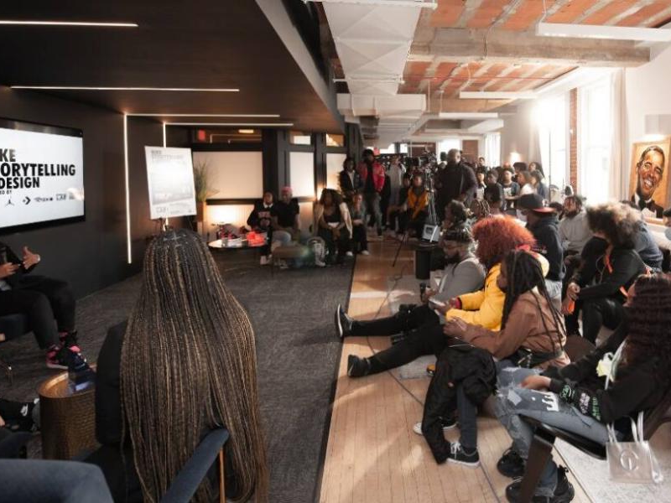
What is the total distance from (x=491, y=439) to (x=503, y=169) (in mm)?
8633

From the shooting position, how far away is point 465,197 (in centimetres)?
722

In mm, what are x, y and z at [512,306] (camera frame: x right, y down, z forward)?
(863, 267, 2598)

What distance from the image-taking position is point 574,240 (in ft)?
18.4

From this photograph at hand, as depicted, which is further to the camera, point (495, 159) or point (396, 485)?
point (495, 159)

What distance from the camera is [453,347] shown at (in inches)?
107

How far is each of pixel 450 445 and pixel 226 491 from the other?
1.43 metres

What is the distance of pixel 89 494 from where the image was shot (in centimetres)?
66

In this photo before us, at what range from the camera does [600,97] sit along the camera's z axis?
9.81 m

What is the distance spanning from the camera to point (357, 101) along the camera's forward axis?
357 inches

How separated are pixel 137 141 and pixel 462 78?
603 cm

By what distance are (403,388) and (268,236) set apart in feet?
17.4

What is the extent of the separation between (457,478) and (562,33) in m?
4.38

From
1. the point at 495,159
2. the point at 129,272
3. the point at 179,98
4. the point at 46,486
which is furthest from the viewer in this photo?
the point at 495,159

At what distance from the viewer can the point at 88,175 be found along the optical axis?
6437mm

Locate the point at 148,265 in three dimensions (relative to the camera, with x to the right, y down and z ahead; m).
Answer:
(-0.53, 0.04, 1.50)

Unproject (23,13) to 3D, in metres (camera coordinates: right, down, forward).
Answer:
(-1.63, -1.25, 2.76)

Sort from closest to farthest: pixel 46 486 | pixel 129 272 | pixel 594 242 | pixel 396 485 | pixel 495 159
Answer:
1. pixel 46 486
2. pixel 396 485
3. pixel 594 242
4. pixel 129 272
5. pixel 495 159

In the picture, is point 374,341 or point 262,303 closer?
point 374,341

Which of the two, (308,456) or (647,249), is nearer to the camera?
(308,456)

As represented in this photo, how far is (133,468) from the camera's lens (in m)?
1.59

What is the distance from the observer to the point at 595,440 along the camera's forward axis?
6.59ft

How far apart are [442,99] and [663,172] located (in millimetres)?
6737
